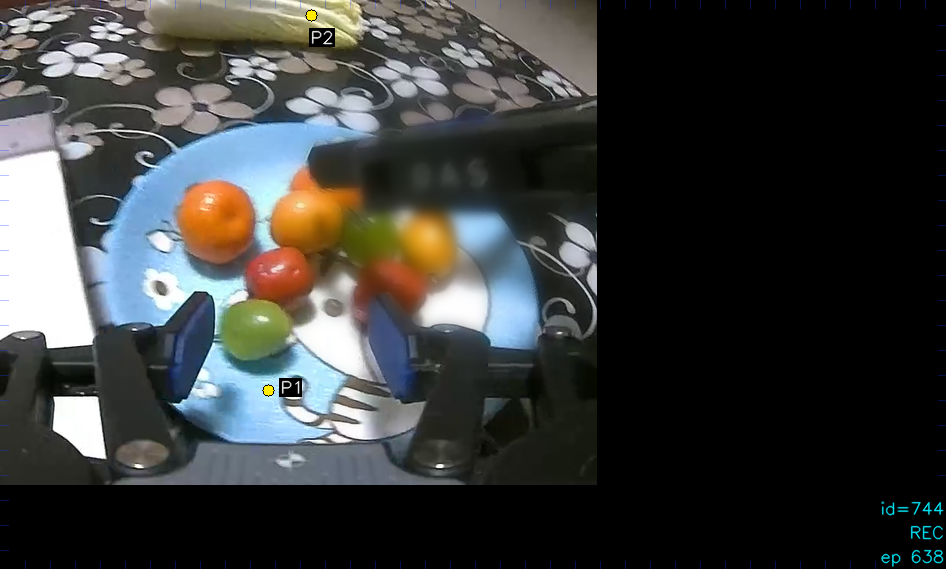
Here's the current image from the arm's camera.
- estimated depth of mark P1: 8 in
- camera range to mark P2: 17 in
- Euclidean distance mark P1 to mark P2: 14 in
